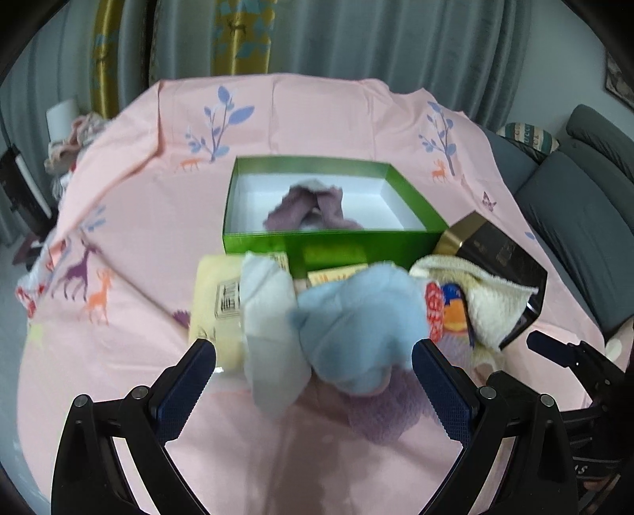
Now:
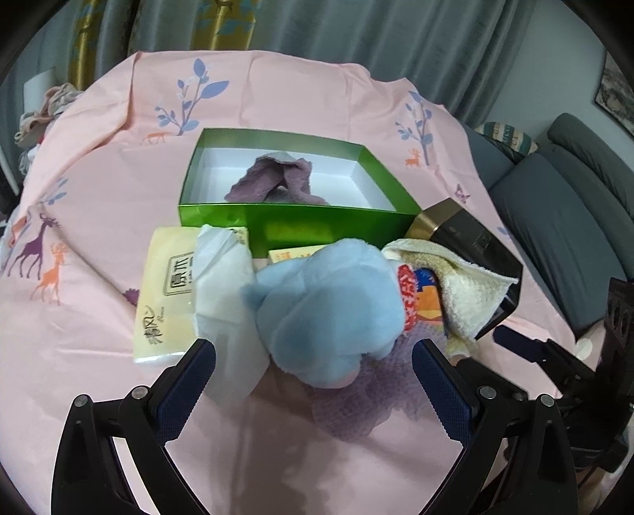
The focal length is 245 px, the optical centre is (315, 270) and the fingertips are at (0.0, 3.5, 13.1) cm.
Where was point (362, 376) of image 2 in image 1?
[393, 385]
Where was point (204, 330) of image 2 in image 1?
[254, 349]
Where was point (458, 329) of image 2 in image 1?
[482, 340]
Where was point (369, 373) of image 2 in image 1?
[399, 383]
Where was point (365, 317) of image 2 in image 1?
[394, 334]
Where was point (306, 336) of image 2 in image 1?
[343, 351]
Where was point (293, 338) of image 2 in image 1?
[331, 353]
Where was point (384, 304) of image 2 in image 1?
[411, 321]
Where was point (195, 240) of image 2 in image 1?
[241, 268]
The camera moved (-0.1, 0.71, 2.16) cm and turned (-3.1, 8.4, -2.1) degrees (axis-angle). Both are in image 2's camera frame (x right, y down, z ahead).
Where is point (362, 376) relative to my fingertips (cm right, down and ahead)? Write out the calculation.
Match in image 1: (393, 385)
Lens distortion: too large to triangulate
Depth ≈ 15.5 cm
Right of the camera ≈ 3.3 cm
Down from the camera ≈ 7.3 cm
Offset = (right, down, depth) - fingertips = (3.3, 7.3, 15.5) - (0.0, 3.5, 13.1) = (3.3, 3.8, 2.4) cm
If I closed now, would that point be between the fingertips? no
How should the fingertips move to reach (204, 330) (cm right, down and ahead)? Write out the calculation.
Match in image 1: (254, 349)
Lens distortion: small
Without the rotation = (254, 349) rotated by (3.1, -8.4, 2.1) degrees = (213, 335)
Disparity in x = 213 - 204 = 9 px, too small to triangulate
Depth ≈ 13.0 cm
Right of the camera ≈ -6.5 cm
Down from the camera ≈ 3.5 cm
Offset = (right, down, depth) - fingertips = (-6.5, 3.5, 13.0) - (0.0, 3.5, 13.1) = (-6.5, 0.0, -0.1) cm
If I closed now, would that point be between the fingertips? no
